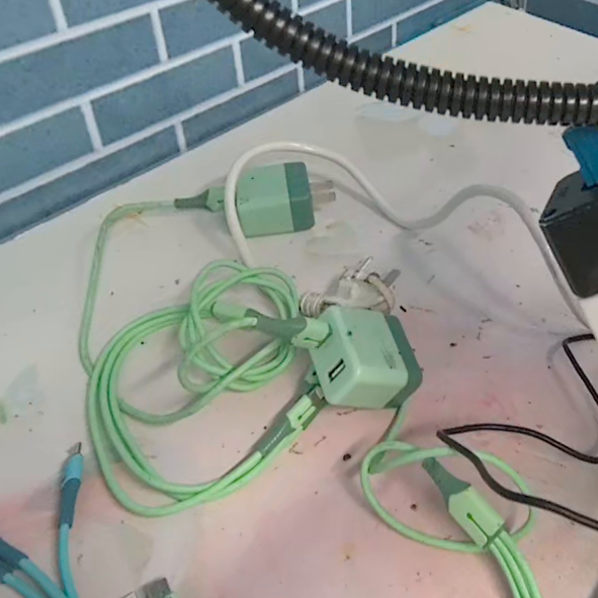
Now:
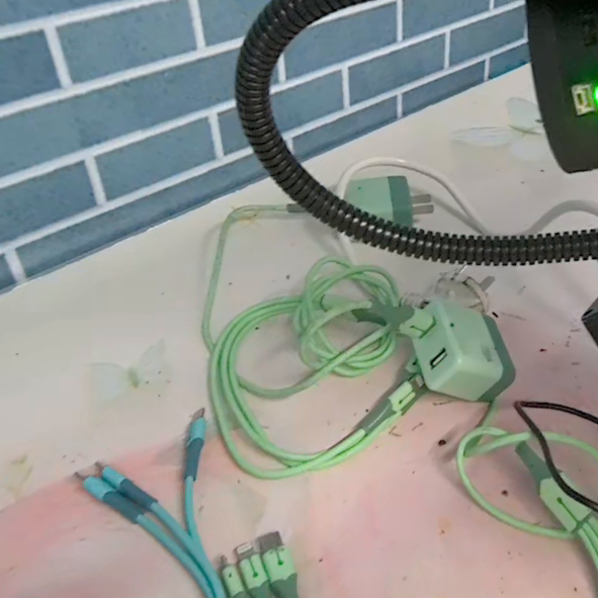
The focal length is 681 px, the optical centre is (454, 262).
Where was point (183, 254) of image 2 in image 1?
[58, 261]
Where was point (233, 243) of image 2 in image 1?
[113, 246]
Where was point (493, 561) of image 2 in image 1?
[401, 585]
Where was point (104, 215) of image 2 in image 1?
out of view
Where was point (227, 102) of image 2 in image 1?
[101, 89]
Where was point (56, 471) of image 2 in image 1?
out of view
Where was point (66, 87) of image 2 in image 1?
out of view
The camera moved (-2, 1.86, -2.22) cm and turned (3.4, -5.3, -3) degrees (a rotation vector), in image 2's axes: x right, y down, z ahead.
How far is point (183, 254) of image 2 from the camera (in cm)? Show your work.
In image 1: (58, 261)
Lens distortion: small
Corrected for the turn = (58, 261) rotated by (-3.4, 5.3, 3) degrees = (137, 282)
Shift in x = 137 - 183 = -46 px
Pixels from centre = 137 - 454 = -317 px
Depth = (focal length * move right - pixels from centre * move ahead) / shift = (681 * (-2) - (-317) * (-2.22)) / (-46) = (-1362 - 703.74) / (-46) = -2065.74 / (-46) = 44.9 cm
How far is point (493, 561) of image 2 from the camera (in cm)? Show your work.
In image 1: (401, 585)
Lens distortion: small, but non-square pixels can throw off triangulation
Depth: about 29.7 cm
